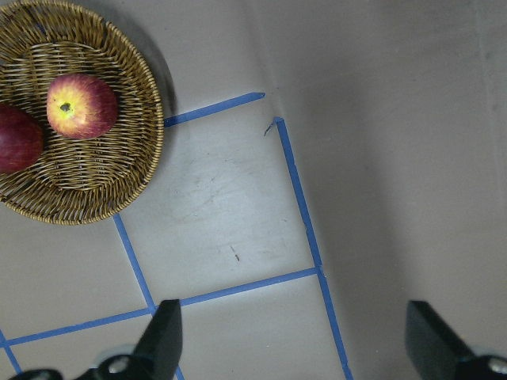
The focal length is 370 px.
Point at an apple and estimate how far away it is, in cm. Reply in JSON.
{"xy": [81, 106], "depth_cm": 37.8}
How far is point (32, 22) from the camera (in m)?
0.402
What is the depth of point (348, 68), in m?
0.420
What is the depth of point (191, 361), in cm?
52.1
